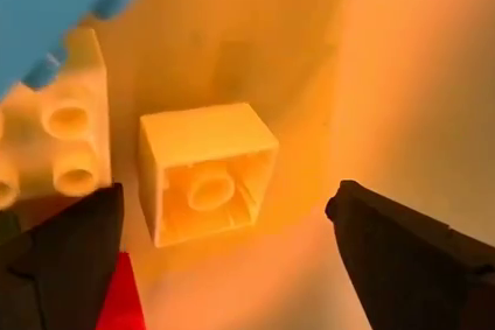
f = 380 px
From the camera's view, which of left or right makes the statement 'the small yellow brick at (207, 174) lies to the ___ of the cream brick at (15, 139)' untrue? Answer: Left.
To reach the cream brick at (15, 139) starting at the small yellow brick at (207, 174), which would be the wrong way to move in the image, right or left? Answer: Right.
